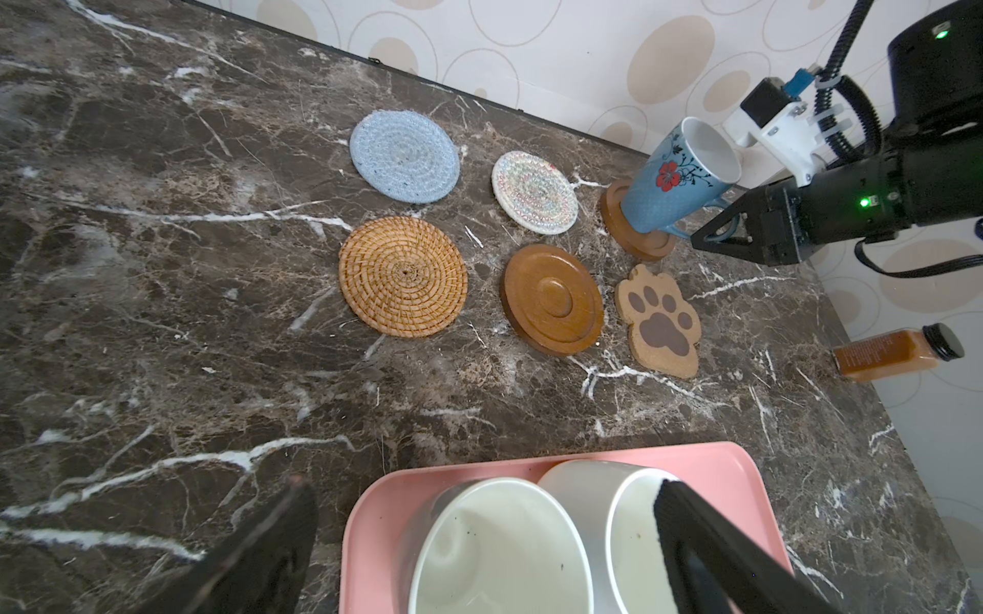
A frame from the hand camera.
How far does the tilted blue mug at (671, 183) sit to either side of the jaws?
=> 20.0 cm right.
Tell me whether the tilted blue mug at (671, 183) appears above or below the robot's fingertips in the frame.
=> Above.
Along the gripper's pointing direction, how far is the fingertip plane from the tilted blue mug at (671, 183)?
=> 31.9 cm.
